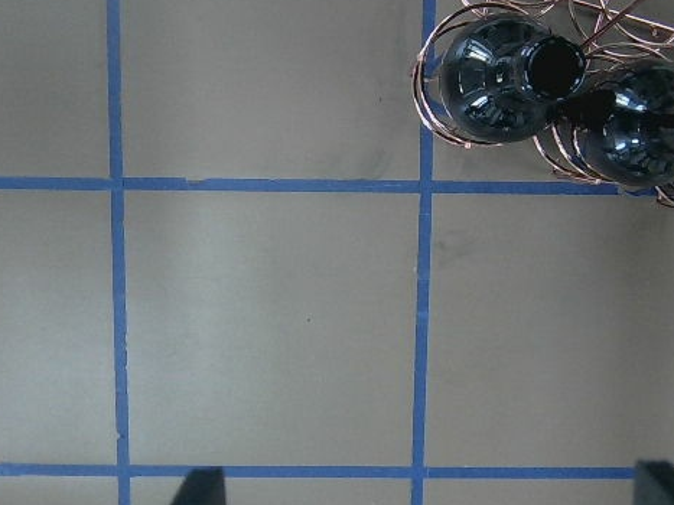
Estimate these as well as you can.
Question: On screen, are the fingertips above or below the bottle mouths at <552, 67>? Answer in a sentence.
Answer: In the image, the fingertips are below the bottle mouths at <552, 67>.

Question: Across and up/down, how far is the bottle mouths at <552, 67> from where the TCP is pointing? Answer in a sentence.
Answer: The lateral and vertical move bringing the gripper in line with the bottle mouths at <552, 67> is 6.1 cm to the right and 11.2 cm up.

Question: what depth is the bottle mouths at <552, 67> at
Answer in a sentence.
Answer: The camera is separated from the bottle mouths at <552, 67> by 27.8 cm.

